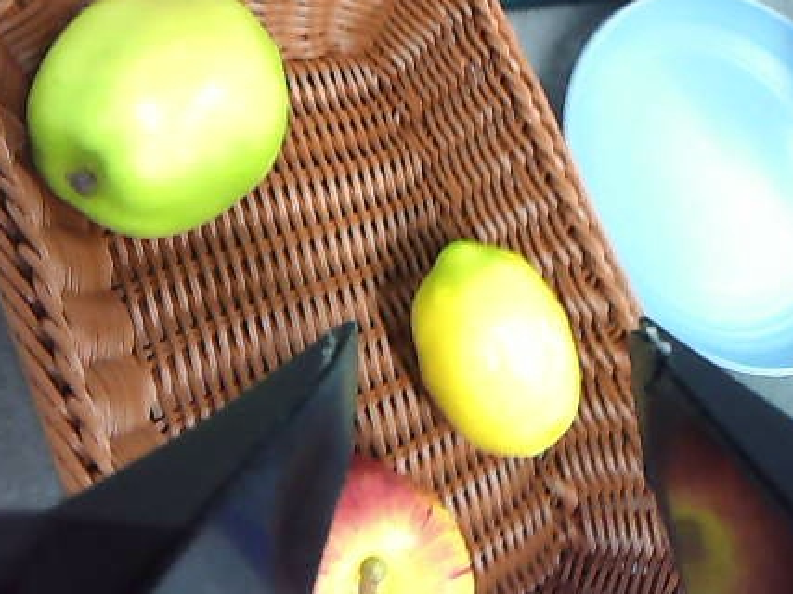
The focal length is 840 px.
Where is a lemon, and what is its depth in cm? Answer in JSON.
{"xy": [496, 348], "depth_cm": 27.8}
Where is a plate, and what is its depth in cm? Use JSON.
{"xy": [725, 179], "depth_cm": 46.4}
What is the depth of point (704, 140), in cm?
46.7
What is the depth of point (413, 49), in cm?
35.7
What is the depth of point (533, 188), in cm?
33.2
